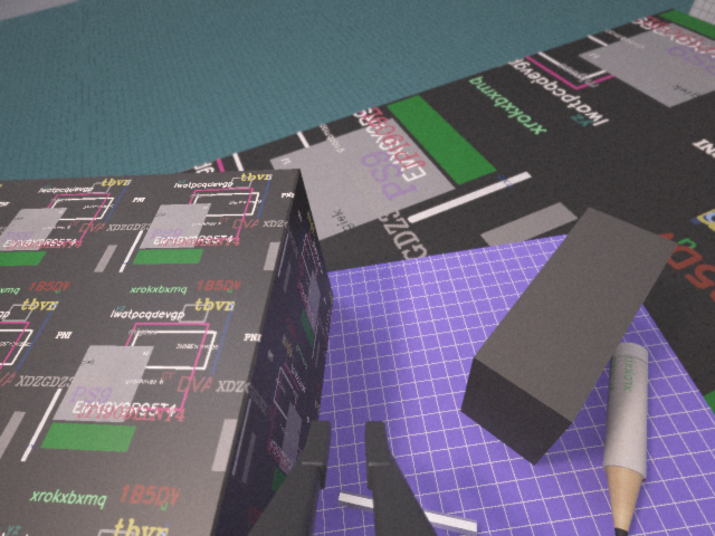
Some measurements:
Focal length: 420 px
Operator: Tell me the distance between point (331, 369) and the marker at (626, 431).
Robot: 13.8 cm
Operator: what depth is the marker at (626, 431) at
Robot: 18.0 cm
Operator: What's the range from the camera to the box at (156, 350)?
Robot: 13.2 cm
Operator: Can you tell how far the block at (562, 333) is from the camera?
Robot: 16.4 cm
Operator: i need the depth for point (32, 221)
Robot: 17.7 cm
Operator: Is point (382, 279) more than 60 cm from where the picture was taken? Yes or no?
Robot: no
